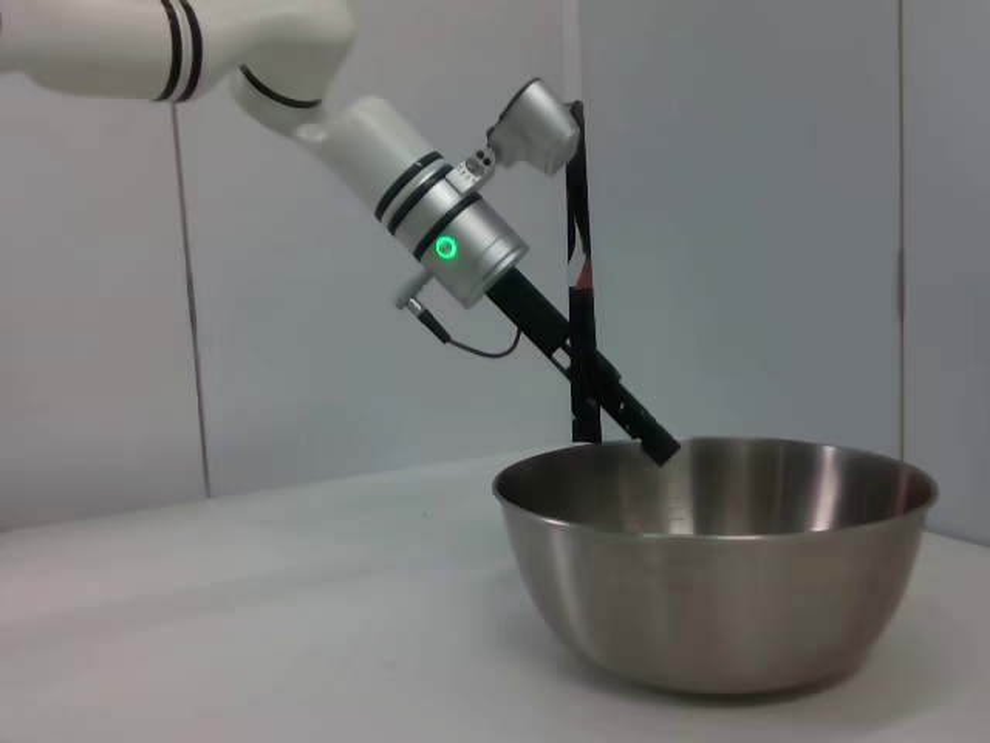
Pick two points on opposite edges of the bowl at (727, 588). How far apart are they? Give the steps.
True span ≈ 18.1 cm
Edges: (520, 567), (911, 567)
Apparent span = 911 - 520 = 391 px
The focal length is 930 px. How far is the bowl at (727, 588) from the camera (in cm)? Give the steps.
Depth = focal length · true span / apparent span = 930 · 18.1 / 391 = 43.1 cm
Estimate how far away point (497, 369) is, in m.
1.009
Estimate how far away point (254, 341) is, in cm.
88.0
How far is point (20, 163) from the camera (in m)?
0.771
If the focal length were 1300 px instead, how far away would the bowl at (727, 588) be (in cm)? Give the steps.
Depth = focal length · true span / apparent span = 1300 · 18.1 / 391 = 60.2 cm
